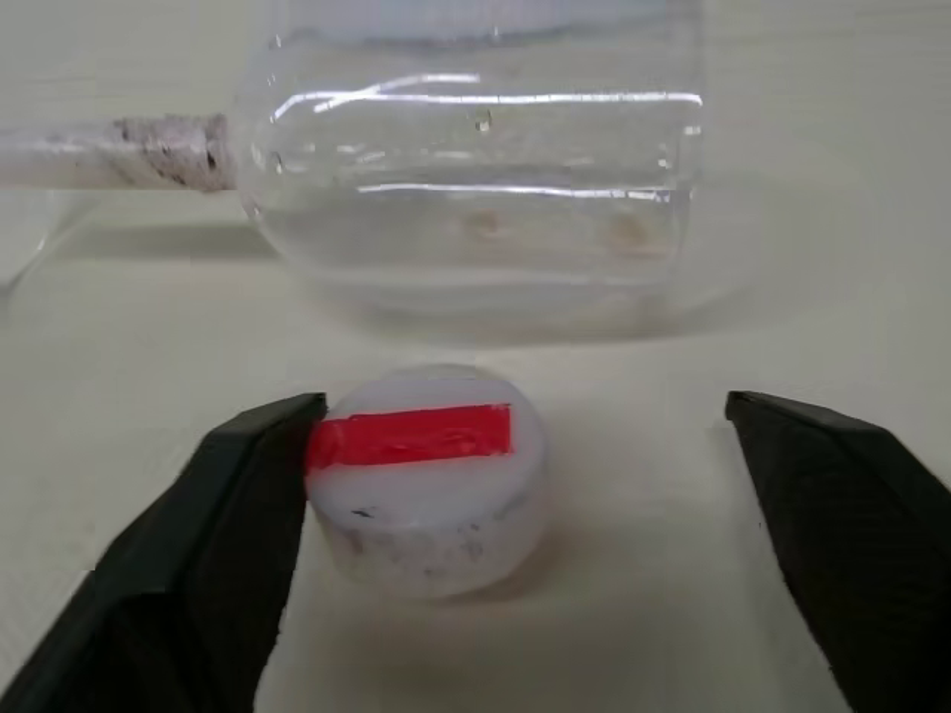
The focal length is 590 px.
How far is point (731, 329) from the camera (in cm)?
12.7
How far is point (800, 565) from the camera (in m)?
0.077
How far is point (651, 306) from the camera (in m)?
0.131
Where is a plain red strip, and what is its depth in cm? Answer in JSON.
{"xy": [461, 431], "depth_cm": 8.3}
